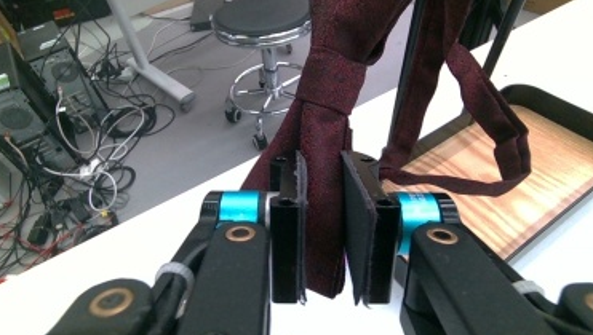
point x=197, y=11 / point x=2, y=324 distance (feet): 7.0
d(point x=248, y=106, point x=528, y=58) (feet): 3.7
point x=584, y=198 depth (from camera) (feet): 0.7
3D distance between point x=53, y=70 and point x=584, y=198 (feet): 4.9
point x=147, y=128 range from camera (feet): 4.6
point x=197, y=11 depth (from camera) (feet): 6.8
